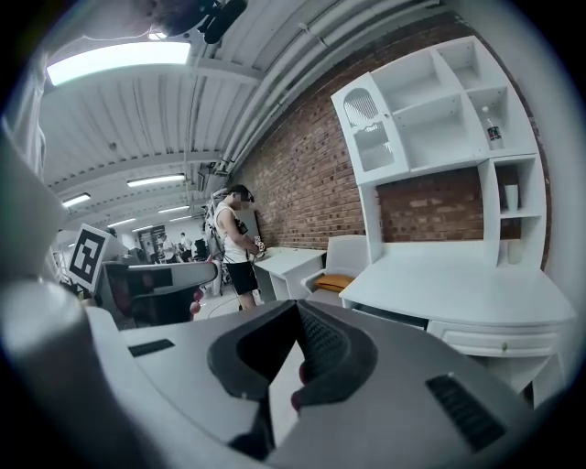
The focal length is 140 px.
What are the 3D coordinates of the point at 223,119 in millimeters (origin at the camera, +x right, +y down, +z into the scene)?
(-1136, -1845, 1737)

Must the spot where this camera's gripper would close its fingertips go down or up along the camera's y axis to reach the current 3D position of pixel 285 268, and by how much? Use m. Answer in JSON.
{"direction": "down", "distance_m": 0.245}

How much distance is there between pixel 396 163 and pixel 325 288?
1070 millimetres

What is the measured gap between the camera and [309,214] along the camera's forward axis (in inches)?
61.78

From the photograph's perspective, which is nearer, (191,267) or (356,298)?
(191,267)

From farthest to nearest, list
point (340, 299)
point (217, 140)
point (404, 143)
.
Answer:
point (217, 140), point (340, 299), point (404, 143)

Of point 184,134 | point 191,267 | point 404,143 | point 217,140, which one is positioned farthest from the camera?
point 217,140

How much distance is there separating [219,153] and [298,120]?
221.5 centimetres

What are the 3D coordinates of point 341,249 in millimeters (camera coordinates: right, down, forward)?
(425, 141, 1243)

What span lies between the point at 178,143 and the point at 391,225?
3426 mm

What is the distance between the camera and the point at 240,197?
138.2cm

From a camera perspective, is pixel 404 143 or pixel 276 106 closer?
pixel 404 143

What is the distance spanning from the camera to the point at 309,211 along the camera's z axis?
1.54m

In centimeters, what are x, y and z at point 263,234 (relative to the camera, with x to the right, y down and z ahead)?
(-59.0, -0.4, 260.0)

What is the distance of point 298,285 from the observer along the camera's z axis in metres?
1.20

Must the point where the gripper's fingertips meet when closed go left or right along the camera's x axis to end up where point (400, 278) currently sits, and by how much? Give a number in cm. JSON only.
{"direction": "right", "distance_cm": 52.8}

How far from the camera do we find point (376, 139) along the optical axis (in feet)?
2.01

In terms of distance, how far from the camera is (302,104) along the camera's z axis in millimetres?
1238

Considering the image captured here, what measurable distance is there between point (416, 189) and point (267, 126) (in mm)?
2042

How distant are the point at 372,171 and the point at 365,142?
0.18m

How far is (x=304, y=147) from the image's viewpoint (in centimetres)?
138.5

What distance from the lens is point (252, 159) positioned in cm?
234.8

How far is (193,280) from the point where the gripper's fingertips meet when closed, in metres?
0.10

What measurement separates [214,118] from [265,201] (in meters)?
1.61

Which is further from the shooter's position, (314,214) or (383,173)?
(314,214)

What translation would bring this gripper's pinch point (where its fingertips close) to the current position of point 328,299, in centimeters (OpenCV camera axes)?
(28.3, 47.8, 96.6)

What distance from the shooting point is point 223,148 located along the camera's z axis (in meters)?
2.60
